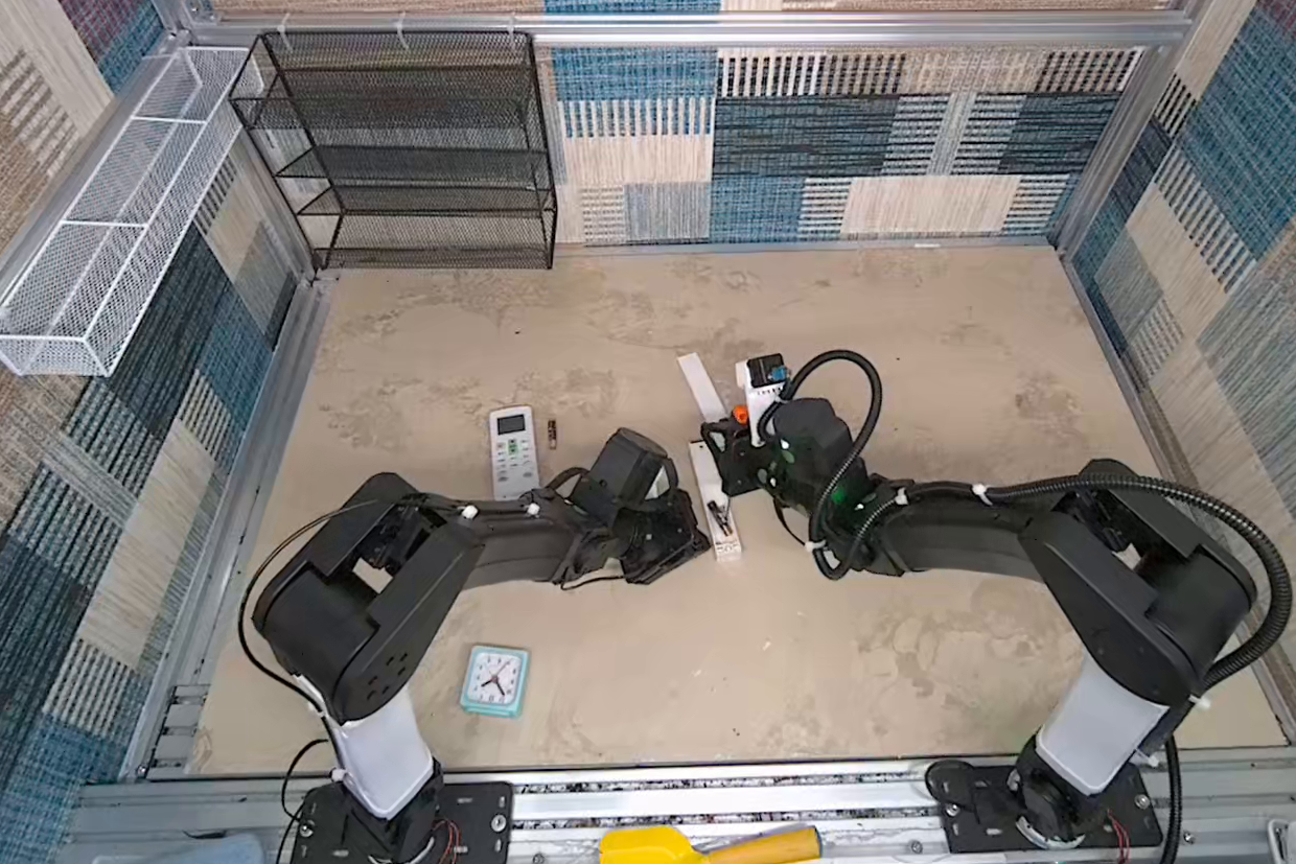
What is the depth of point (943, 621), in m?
0.88
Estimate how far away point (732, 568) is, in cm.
91.3
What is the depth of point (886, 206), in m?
1.25
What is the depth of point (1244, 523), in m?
0.45
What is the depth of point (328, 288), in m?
1.22
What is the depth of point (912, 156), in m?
1.17
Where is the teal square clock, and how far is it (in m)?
(494, 676), 0.815 m
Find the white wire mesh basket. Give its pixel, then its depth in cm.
(71, 314), 70.9 cm
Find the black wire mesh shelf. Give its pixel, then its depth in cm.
(391, 149), 112.9 cm
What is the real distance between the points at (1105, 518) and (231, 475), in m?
1.00
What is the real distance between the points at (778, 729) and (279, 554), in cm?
56.0
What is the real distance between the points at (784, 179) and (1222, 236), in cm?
55.7
